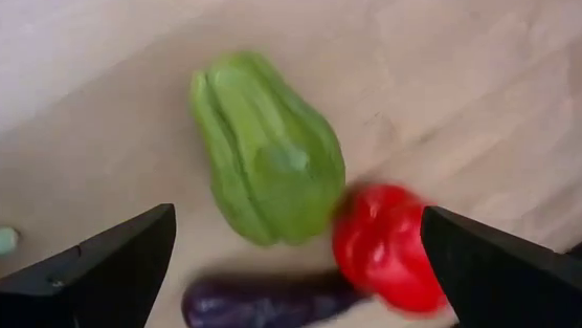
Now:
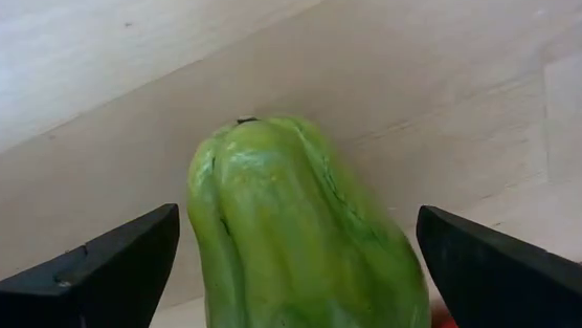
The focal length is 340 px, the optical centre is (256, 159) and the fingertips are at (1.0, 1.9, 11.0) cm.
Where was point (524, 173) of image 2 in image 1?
[379, 81]
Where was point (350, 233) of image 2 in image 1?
[291, 109]
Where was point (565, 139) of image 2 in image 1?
[396, 57]
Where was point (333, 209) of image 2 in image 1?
[280, 98]
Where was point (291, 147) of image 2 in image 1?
[251, 66]
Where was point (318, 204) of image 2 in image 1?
[272, 96]
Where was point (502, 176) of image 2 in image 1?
[369, 83]
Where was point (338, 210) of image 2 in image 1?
[283, 99]
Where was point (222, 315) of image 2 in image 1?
[226, 174]
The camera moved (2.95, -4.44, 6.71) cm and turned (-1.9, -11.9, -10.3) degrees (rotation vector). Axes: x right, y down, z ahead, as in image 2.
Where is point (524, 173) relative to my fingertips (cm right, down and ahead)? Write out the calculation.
Same point in image 1: (379, 81)
Lens distortion: small
Without the rotation = (379, 81) rotated by (1.9, 11.9, 10.3) degrees = (483, 93)
Shift in y = 93 − 173 = -80 px
Pixels from centre = 93 − 159 = -66 px
Depth = (focal length × move down − pixels from centre × move ahead) / shift = (340 × (-4.44) − (-66) × 6.71) / (-80) = (-1509.6 − (-442.86)) / (-80) = -1066.74 / (-80) = 13.3 cm
Right of the camera = (x − centre x) × depth / focal length = (524 − 256) × 13.3 / 340 = 10.5 cm
Down from the camera = (y − centre y) × depth / focal length = (173 − 159) × 13.3 / 340 = 0.5 cm
Offset = (right, down, depth) − fingertips = (10.5, 0.5, 13.3) − (1.0, 1.9, 11.0) = (9.5, -1.4, 2.3) cm
Between the fingers? no
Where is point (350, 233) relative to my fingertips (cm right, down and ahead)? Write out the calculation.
Same point in image 1: (291, 109)
Lens distortion: small
Without the rotation = (291, 109) rotated by (1.9, 11.9, 10.3) degrees = (375, 109)
Shift in y = 109 − 233 = -124 px
Pixels from centre = 109 − 159 = -50 px
Depth = (focal length × move down − pixels from centre × move ahead) / shift = (340 × (-4.44) − (-50) × 6.71) / (-124) = (-1509.6 − (-335.5)) / (-124) = -1174.1 / (-124) = 9.5 cm
Right of the camera = (x − centre x) × depth / focal length = (350 − 256) × 9.5 / 340 = 2.6 cm
Down from the camera = (y − centre y) × depth / focal length = (233 − 159) × 9.5 / 340 = 2.1 cm
Offset = (right, down, depth) − fingertips = (2.6, 2.1, 9.5) − (1.0, 1.9, 11.0) = (1.6, 0.2, -1.5) cm
Between the fingers? yes
